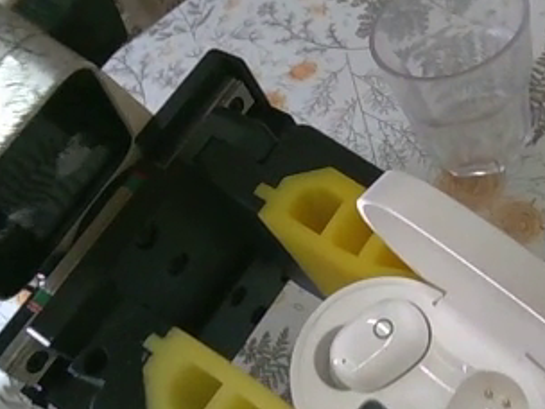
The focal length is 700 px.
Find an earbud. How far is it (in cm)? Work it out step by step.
Pixel: (384, 343)
Edges: (333, 379), (423, 314)
Apparent size = √((423 − 333)² + (379 − 314)²) = 111 px
Actual size ≈ 2.2 cm
Depth = focal length × actual size ÷ apparent size = 700 × 2.2 ÷ 111 = 13.9 cm
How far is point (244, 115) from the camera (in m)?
0.172
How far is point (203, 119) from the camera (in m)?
0.172
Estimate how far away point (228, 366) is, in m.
0.150
